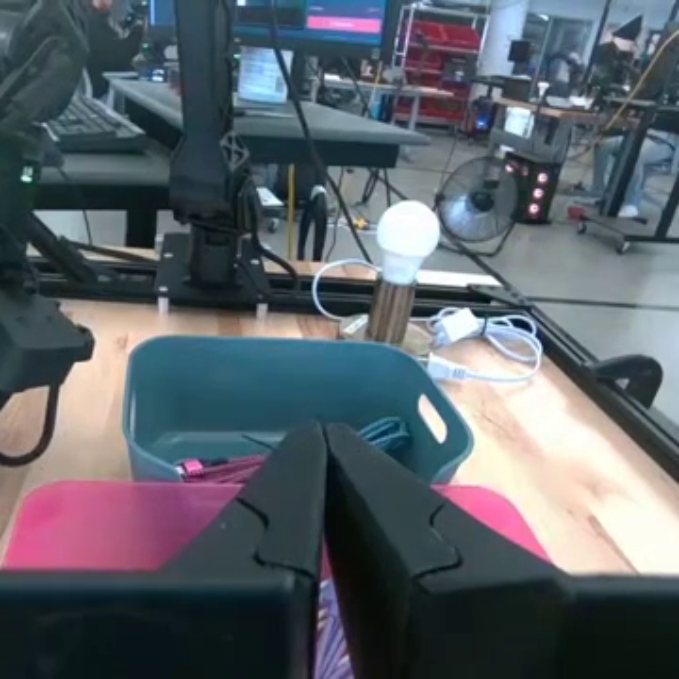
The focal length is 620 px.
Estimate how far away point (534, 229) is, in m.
4.294
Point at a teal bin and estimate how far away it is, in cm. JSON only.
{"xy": [219, 389], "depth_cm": 42.7}
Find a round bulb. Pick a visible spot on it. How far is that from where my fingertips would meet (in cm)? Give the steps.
Where the fingertips would meet: pixel (324, 445), depth ≈ 10.9 cm
Round bulb: pixel (408, 227), depth ≈ 55.1 cm
Ahead = object depth - fingertip depth = 55.1 - 10.9 = 44.2 cm
Right of the fingertips ≈ 11.8 cm
Down from the fingertips ≈ -12.0 cm
Distance = √(ahead² + right² + down²) = √(44.2² + 11.8² + (-12.0)²) = 47.3 cm
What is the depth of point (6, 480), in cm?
39.3
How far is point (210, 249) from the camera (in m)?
0.651
